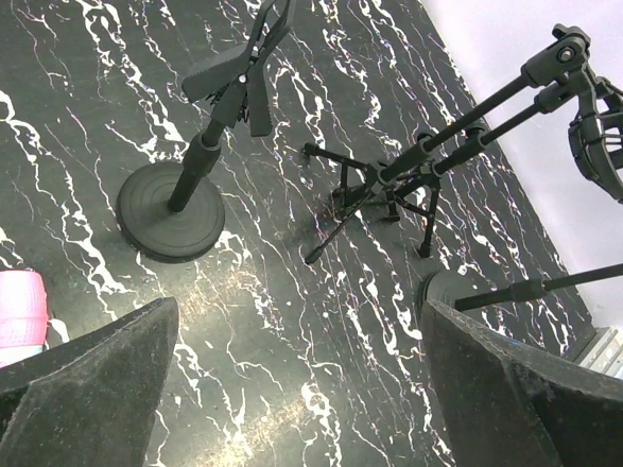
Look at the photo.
(1) need to line the fingers up with the tripod located at (607,140), which way, left or right?
Solution: Right.
(2) What's the camera's distance to the tripod located at (607,140) (centimeters)? No need to be exact. Don't use digits.
Solution: Thirty-one centimetres.
(3) Check whether the pink microphone located at (13,321) lies right of the TCP.
Solution: No.
(4) So how far away from us is the pink microphone located at (13,321) in this picture (centimeters)? No need to be exact. Don't use digits.
Solution: Thirty-two centimetres.
